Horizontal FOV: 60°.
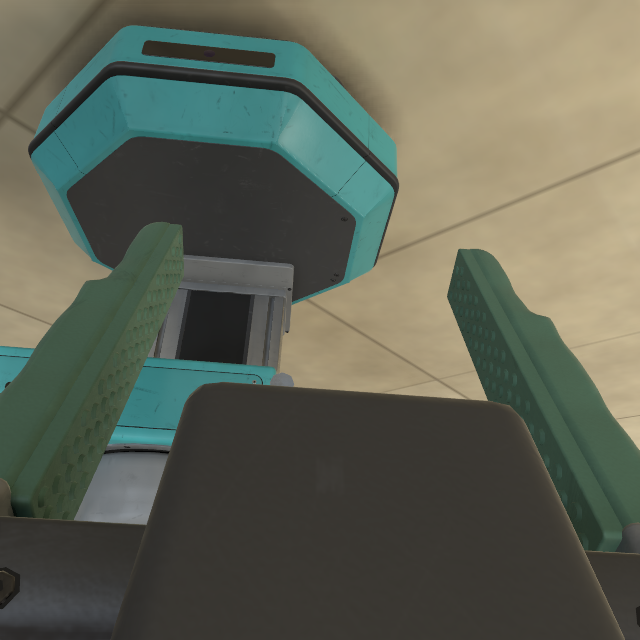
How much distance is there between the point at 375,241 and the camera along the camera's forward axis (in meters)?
0.79

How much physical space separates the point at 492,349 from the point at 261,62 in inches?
21.73

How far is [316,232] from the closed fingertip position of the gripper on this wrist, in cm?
57.3

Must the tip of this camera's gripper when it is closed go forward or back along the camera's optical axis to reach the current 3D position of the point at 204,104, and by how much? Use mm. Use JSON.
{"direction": "forward", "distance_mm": 418}

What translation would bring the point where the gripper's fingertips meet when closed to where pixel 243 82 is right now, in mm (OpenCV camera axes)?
(-80, -230, 415)

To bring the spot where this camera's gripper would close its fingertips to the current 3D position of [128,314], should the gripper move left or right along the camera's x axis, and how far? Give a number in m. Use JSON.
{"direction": "left", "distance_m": 0.040}

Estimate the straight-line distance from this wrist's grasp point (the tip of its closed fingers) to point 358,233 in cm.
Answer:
57.4

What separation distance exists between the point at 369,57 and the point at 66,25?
1.192 feet

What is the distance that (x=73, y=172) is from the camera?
0.66 metres

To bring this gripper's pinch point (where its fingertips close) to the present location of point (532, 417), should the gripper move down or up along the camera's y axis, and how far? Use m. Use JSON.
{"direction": "down", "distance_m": 0.036}

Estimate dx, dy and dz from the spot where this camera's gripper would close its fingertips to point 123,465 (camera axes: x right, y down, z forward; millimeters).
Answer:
(-173, 146, 325)

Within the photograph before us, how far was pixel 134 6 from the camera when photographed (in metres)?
0.64

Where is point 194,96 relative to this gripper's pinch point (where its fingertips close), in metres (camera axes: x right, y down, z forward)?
(-0.131, -0.216, 0.415)

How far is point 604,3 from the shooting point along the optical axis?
23.94 inches

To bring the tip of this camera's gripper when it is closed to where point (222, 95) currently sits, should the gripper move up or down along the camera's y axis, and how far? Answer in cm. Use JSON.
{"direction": "up", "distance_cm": 21.7}

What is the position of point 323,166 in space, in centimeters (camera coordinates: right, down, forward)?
(0.4, -17.6, 64.1)

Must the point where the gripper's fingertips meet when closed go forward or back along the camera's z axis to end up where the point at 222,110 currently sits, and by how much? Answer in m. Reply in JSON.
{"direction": "forward", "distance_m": 0.420}

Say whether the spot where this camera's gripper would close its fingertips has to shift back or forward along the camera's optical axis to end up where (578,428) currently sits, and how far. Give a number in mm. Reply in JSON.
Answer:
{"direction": "back", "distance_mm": 69}

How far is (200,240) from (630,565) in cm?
73.8

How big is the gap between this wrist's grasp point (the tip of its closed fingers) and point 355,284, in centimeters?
98.4
